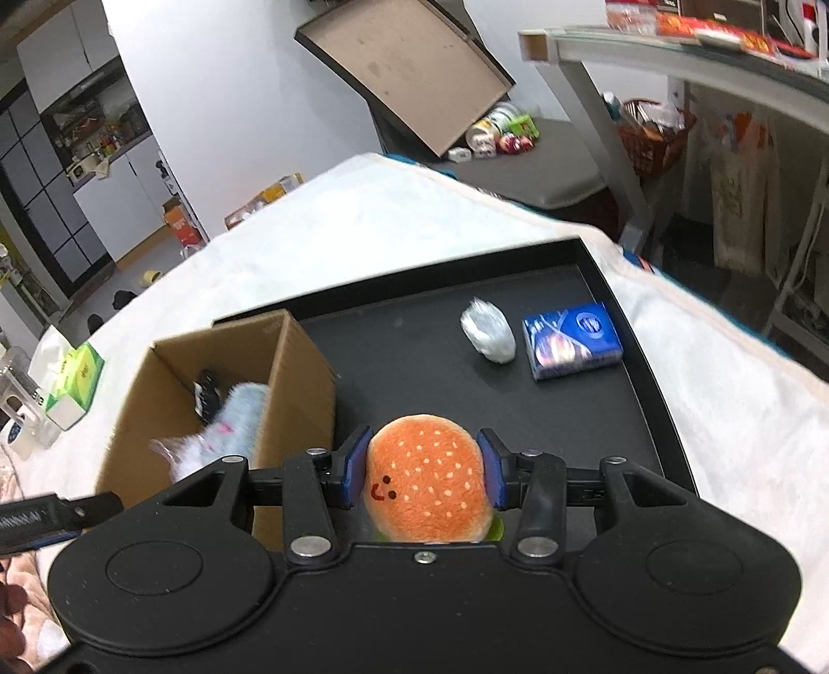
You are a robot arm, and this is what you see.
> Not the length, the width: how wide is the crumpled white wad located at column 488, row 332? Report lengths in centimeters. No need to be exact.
3 centimeters wide.
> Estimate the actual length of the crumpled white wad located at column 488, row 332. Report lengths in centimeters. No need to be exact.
That's around 6 centimeters.
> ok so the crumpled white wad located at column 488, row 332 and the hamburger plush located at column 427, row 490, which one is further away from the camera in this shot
The crumpled white wad is the farther one.
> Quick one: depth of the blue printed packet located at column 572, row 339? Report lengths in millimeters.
Close to 281 millimeters.
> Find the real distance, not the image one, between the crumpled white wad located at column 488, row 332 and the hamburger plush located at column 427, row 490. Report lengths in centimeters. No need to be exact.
They're about 19 centimeters apart.
